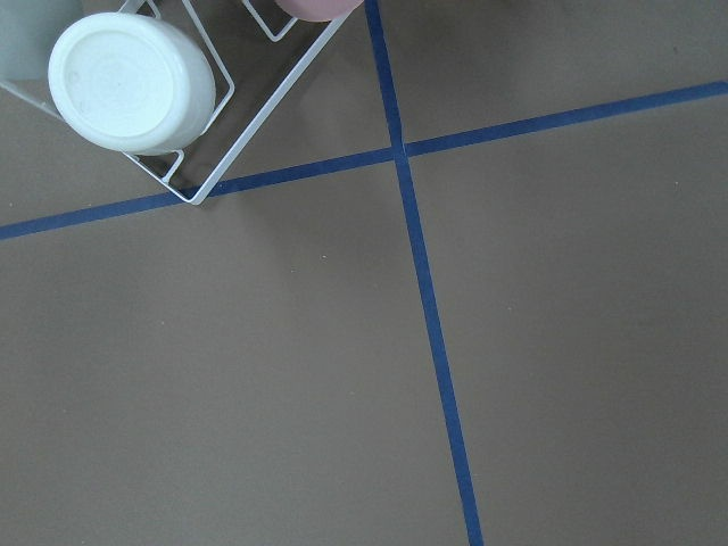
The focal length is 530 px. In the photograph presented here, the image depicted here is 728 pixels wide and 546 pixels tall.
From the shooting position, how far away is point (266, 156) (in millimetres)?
384

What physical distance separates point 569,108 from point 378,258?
17.2 cm

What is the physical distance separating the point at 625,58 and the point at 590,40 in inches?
1.07

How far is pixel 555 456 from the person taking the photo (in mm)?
372

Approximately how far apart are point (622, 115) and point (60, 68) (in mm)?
346

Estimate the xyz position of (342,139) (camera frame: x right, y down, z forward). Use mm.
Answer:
(-16, -99, 382)

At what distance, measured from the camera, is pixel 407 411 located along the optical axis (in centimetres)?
37.7

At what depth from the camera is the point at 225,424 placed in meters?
0.382

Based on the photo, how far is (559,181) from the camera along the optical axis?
1.229ft

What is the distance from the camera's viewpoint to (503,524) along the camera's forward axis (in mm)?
372

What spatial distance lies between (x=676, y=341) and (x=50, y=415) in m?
0.452

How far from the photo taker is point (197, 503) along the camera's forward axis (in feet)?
1.253

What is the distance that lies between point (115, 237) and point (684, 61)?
1.399ft

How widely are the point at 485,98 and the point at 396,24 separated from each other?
8.4 cm

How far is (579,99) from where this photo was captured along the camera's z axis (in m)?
0.375

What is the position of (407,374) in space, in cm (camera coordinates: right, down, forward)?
(3.1, 7.0, 37.7)

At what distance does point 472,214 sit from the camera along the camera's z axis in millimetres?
377

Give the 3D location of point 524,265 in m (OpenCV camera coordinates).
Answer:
(0.114, -0.007, 0.375)
